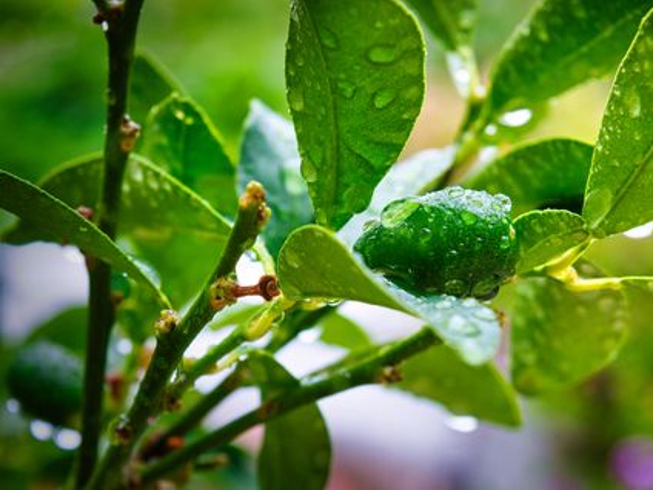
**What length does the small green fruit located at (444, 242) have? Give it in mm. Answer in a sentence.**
The real-world length of the small green fruit located at (444, 242) comes to approximately 24 mm.

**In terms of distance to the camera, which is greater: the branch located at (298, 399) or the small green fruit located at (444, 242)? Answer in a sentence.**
Of the two, the branch located at (298, 399) and the small green fruit located at (444, 242), the farther is the branch.

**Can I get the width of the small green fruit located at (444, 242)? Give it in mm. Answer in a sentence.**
Edge to edge, the small green fruit located at (444, 242) spans 15 mm.

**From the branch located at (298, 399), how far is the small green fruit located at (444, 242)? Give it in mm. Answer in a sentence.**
The distance separating the branch located at (298, 399) and the small green fruit located at (444, 242) is roughly 54 mm.

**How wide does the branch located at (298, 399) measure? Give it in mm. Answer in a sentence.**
The real width of the branch located at (298, 399) is roughly 3 mm.

